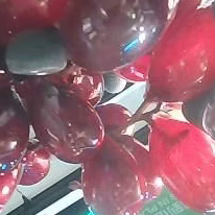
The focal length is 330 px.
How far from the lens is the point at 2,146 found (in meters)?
0.086

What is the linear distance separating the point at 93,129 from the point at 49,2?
0.035 meters

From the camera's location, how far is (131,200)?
0.316 ft

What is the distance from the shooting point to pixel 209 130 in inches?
3.27

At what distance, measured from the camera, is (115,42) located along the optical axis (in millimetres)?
69

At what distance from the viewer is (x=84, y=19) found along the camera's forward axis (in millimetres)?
68

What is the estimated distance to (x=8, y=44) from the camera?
3.03 inches

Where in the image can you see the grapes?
(3, 103)

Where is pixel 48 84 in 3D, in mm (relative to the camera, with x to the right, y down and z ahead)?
(-15, -6, 87)

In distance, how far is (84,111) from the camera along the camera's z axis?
8.9 cm

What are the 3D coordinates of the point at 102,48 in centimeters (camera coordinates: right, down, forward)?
(-0.1, -1.2, 7.0)

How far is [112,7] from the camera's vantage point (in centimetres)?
6.6
